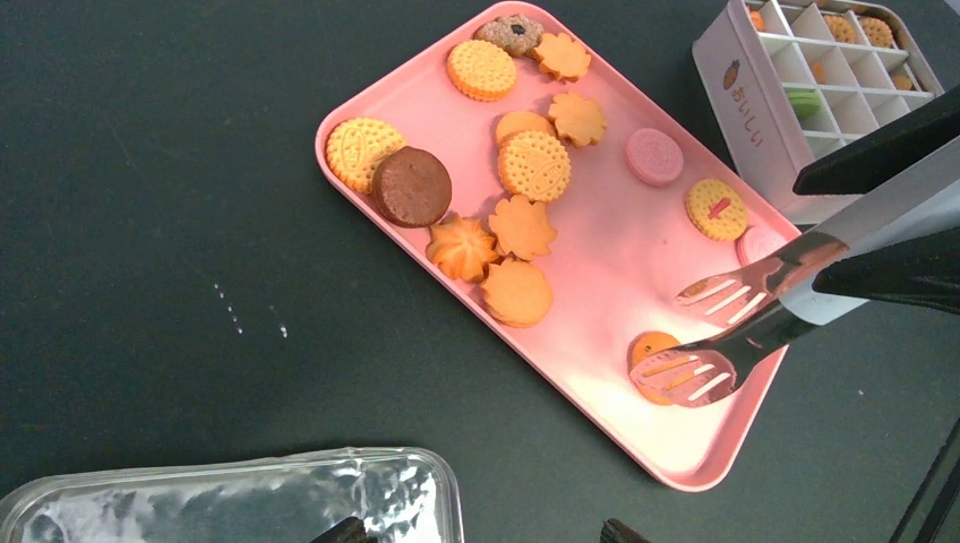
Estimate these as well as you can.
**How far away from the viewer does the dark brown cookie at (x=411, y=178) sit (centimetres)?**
26.8 centimeters.

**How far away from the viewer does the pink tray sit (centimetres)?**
32.2 centimeters.

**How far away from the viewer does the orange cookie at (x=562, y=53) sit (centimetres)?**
35.2 centimeters.

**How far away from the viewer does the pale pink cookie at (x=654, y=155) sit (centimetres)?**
35.1 centimeters.

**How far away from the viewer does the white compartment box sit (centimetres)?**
36.3 centimeters.

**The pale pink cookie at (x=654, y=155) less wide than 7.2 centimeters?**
Yes.

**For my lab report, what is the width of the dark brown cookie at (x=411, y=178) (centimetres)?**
4.3 centimeters.

